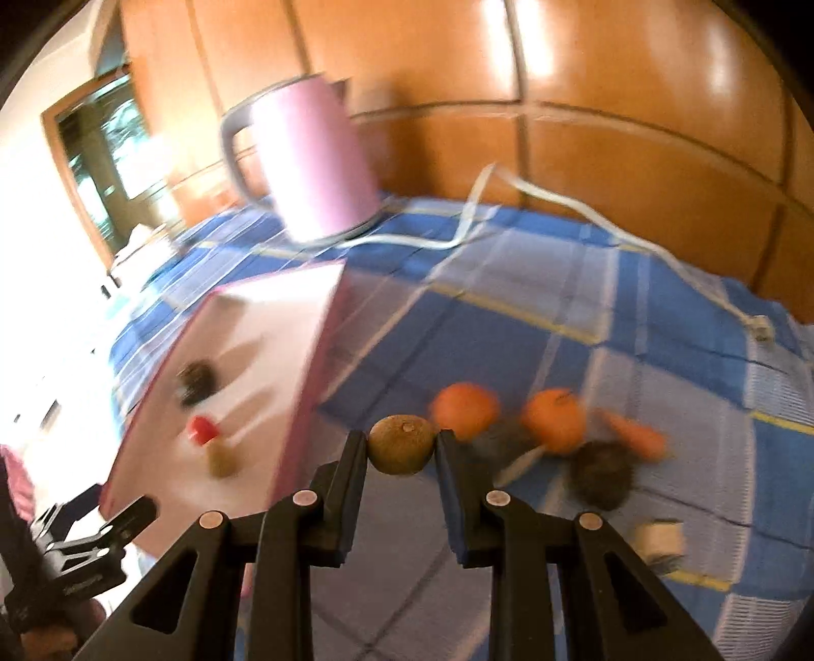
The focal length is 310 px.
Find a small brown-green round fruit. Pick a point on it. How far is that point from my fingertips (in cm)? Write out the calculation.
Where the fingertips would meet: at (402, 441), depth ≈ 12.9 cm
Small brown-green round fruit: at (402, 445), depth ≈ 10.9 cm
Forward = object depth - fingertip depth = 10.9 - 12.9 = -2.0 cm
Right of the fingertips ≈ 0.0 cm
Down from the fingertips ≈ -0.4 cm
Distance = sqrt(forward^2 + right^2 + down^2) = sqrt((-2.0)^2 + 0.0^2 + (-0.4)^2) = 2.0 cm
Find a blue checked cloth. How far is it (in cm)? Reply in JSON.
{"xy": [509, 346], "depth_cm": 23.7}
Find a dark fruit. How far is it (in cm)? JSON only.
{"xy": [602, 481], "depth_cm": 13.6}
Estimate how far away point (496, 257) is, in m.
0.318
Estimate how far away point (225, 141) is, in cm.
30.3
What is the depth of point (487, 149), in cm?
36.6
